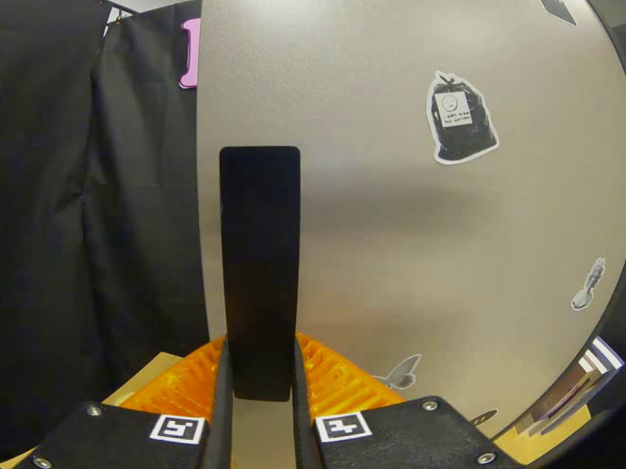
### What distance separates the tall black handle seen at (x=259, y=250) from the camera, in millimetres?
About 119 mm.

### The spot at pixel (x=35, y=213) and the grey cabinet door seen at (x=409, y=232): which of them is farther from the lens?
Farther: the spot at pixel (x=35, y=213)

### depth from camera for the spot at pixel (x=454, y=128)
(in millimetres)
156 mm from the camera.

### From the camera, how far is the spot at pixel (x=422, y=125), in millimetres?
156 mm.

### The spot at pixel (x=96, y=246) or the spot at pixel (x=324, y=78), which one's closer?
The spot at pixel (x=324, y=78) is the nearer one.

